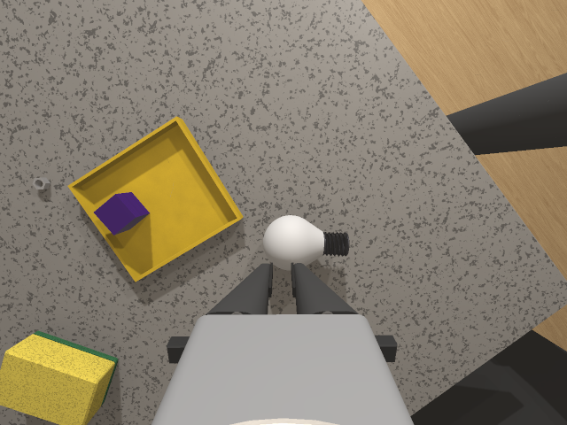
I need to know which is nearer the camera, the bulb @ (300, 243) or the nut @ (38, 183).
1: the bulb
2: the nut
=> 1
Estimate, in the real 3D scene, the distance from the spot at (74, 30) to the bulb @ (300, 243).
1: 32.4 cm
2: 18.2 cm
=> 1
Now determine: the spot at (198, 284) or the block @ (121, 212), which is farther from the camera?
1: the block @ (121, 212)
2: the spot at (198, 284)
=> 2
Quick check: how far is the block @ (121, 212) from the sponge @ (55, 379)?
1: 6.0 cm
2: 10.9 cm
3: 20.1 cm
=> 3
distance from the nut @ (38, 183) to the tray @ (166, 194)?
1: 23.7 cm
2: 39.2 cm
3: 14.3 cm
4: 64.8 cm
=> 3
